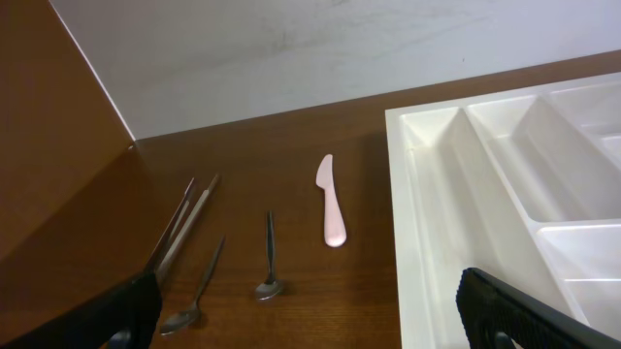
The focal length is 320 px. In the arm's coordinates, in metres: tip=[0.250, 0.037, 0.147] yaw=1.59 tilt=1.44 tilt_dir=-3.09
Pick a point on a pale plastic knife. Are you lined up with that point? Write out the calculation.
Pale plastic knife: pixel (335, 236)
Going straight down, the gripper lands: below the image
Error right in the image ≈ -0.013 m
Error up in the image ≈ 0.167 m
Image right, in the arm's axes = (cos(yaw), sin(yaw)) = (cos(1.59), sin(1.59)) = (-0.019, 1.000)
Image up, in the arm's axes = (-sin(yaw), cos(yaw)) = (-1.000, -0.019)
Move = error right × image right + error up × image up = -0.013 × (-0.019, 1.000) + 0.167 × (-1.000, -0.019) = (-0.167, -0.016) m
Goal = tip + move = (0.250, 0.037) + (-0.167, -0.016) = (0.083, 0.021) m
Length of the move = √((-0.167)² + (-0.016)²) = 0.168 m
Lined up (within 0.02 m)? 0.168 ≥ 0.02, so no
